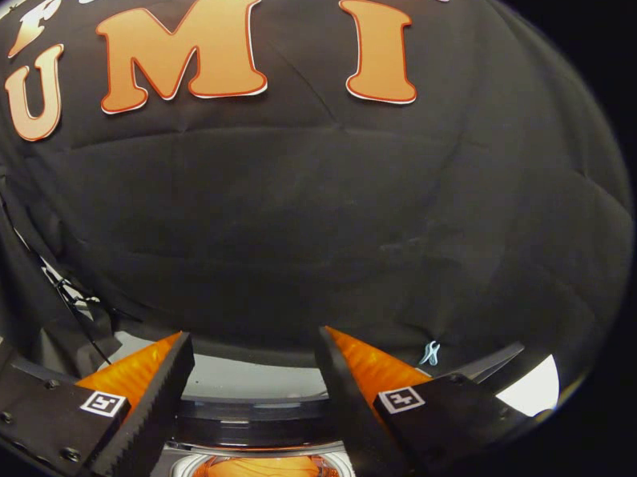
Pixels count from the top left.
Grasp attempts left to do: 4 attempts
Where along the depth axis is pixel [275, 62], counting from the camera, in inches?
Depth: 15.5 inches.
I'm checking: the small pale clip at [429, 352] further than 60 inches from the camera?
no
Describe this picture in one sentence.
A two-fingered gripper reaches toward a dark cloth backdrop with large cut-out letters along the top.
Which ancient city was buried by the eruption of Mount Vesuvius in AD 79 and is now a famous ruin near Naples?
Pompeii was buried by the eruption of Mount Vesuvius.
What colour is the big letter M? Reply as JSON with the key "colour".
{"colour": "orange"}
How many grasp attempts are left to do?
4 attempts
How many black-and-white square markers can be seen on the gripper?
Two markers
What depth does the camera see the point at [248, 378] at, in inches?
Approximately 38.0 inches.
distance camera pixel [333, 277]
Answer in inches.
Somewhere near 29.4 inches.
